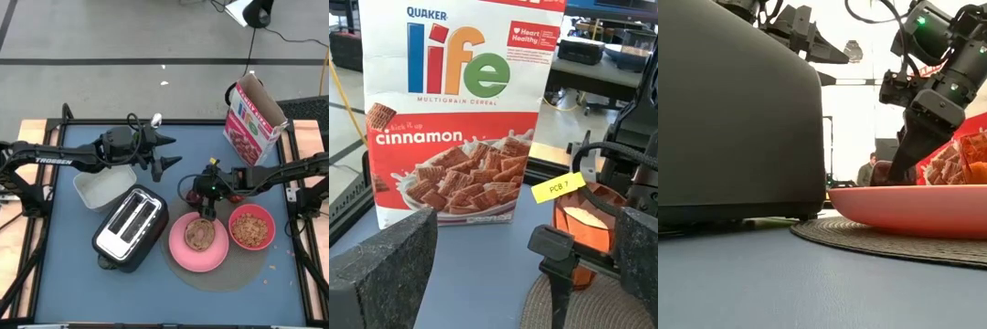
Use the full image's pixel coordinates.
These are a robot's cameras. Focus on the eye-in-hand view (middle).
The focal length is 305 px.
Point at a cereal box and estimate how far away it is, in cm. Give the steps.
Location: (457, 112)
Endpoints: (366, 114), (537, 114)
Span in the image = 537 - 366 = 171 px
Physical span ≈ 19.1 cm
Depth = focal length · physical span / span in the image = 305 · 19.1 / 171 = 34.1 cm
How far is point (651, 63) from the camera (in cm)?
44.4
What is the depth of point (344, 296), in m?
0.06
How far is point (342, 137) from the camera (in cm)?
221.5
